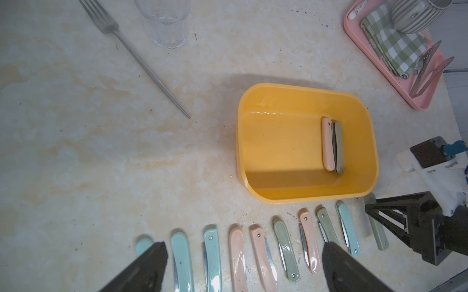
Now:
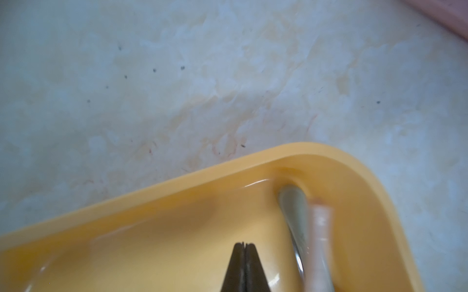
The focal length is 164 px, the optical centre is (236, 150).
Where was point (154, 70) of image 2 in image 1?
[291, 65]
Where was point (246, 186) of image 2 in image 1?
[317, 112]
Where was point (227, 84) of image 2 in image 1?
[313, 79]
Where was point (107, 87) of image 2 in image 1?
[276, 65]
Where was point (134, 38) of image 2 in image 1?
[287, 53]
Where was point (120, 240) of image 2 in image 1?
[278, 112]
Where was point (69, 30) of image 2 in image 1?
[268, 42]
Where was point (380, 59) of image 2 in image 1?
[364, 92]
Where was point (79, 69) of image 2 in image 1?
[269, 56]
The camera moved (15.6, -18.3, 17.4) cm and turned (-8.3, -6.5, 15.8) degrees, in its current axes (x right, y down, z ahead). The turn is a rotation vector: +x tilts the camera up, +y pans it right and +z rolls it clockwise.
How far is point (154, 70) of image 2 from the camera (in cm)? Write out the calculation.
Same point in image 1: (291, 65)
Lens distortion: small, but non-square pixels can throw off triangulation
Depth by eye: about 12.3 cm
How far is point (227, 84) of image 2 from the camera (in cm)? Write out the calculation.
Same point in image 1: (313, 79)
Lens distortion: small, but non-square pixels can throw off triangulation
Depth by eye: about 12.9 cm
